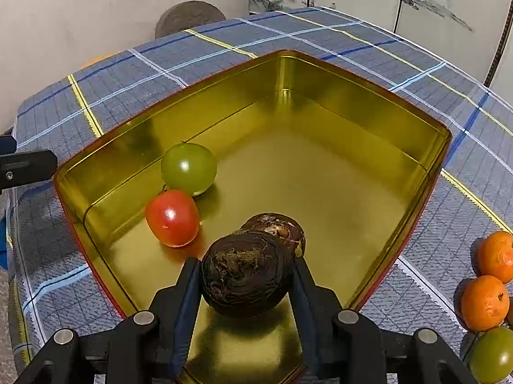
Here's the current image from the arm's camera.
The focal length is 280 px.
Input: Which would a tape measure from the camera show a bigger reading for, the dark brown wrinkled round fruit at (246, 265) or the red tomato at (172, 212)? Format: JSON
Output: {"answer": "the red tomato"}
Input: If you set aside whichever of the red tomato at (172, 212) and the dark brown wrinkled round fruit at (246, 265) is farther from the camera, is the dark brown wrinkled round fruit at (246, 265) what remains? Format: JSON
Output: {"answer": "yes"}
